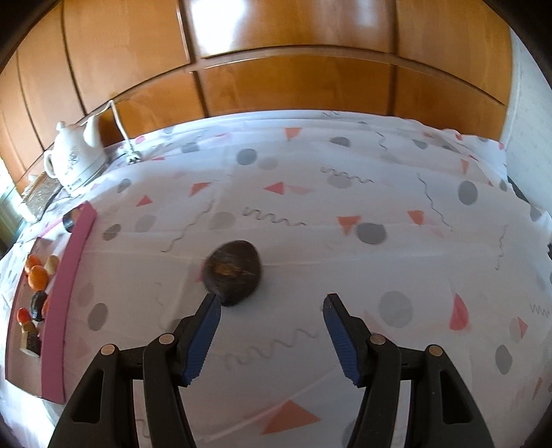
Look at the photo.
Question: Which has the larger distance to the camera, the point at (422, 254) or the cloth located at (311, 193)?
Answer: cloth located at (311, 193)

Question: How far back from the lens is the point at (323, 139), in cm? Digits only.
Answer: 27.5

Question: dist the dark fruit located at (233, 272) to the cloth located at (311, 193), in cm? Digits only.
Answer: 13.5

